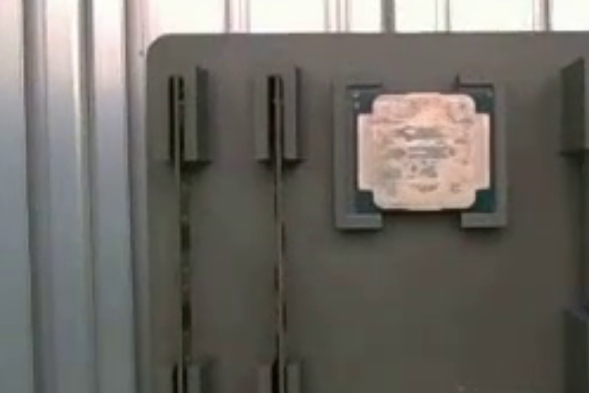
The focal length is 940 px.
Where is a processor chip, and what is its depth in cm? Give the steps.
Location: (419, 143)
Edge pixels: (358, 151), (488, 151)
Span in the image = 488 - 358 = 130 px
Real span ≈ 4.8 cm
Depth = focal length * real span / span in the image = 940 * 4.8 / 130 = 34.7 cm
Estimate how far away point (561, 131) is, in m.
0.36
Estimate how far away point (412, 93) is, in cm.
35.7
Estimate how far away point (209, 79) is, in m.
0.36
